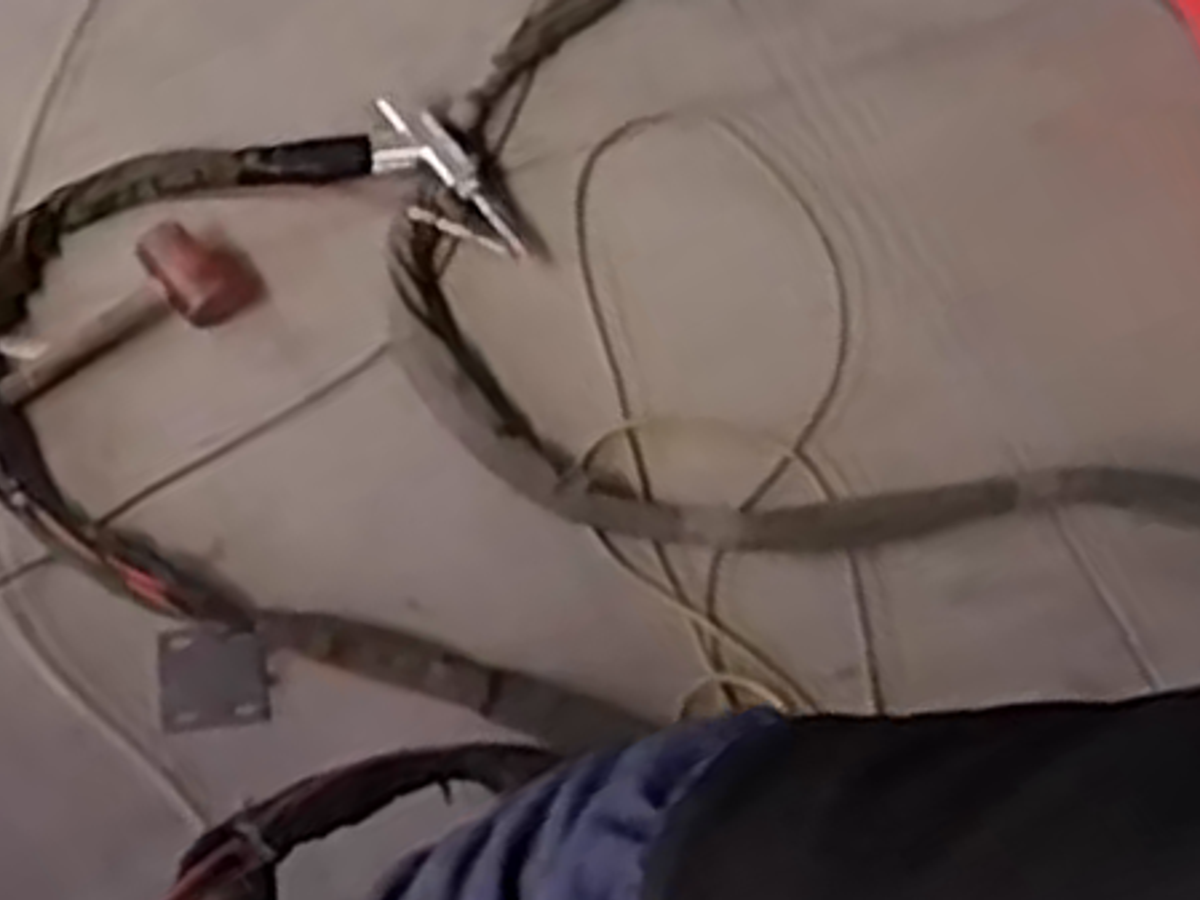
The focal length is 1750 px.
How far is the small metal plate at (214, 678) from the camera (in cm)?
162.0
